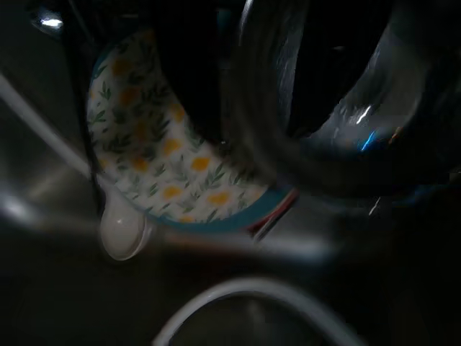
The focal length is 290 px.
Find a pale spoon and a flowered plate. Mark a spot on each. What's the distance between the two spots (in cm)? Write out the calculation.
Pale spoon: pixel (123, 232), depth ≈ 32.7 cm
Flowered plate: pixel (158, 158), depth ≈ 27.0 cm
Difference across the image ≈ 9.7 cm
Depth difference = 32.7 - 27.0 = 5.7 cm
Straight-line distance = √(difference across the image² + depth difference²) = √(9.7² + 5.7²) = 11.3 cm
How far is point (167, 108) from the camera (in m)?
0.25
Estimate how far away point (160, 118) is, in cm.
25.1
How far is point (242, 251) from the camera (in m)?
0.32
